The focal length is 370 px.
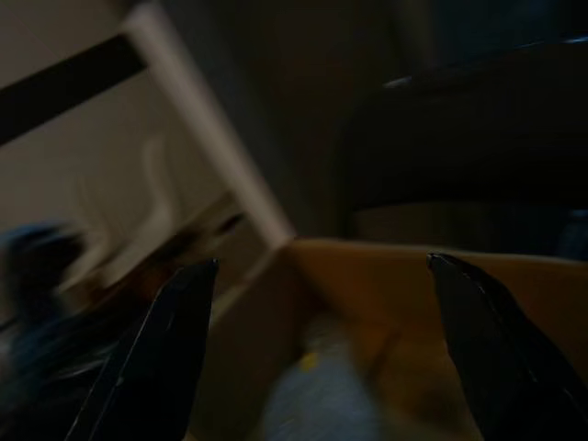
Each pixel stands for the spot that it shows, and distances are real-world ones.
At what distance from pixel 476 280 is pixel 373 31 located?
33.70 inches

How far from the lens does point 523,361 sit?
0.218 feet

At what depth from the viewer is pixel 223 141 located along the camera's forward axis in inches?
39.17

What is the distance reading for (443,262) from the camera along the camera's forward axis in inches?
4.05

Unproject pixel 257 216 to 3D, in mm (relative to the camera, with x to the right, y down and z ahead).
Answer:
(-107, 6, 1091)

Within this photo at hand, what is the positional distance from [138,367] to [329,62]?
2.843 ft

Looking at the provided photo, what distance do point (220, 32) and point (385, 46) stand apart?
0.38 meters

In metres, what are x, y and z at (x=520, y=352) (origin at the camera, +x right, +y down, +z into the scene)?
(0.042, 0.026, 0.068)

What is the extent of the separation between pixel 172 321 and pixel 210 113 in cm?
95.3

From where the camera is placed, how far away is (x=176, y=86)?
946 mm

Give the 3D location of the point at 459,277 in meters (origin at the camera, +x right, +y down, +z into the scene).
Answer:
(0.041, 0.016, 0.092)

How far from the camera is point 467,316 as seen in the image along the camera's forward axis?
8.5 centimetres

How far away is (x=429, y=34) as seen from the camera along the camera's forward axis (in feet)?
2.69

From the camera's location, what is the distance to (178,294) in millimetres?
82

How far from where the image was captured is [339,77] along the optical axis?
2.784 ft

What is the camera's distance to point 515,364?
0.07 m
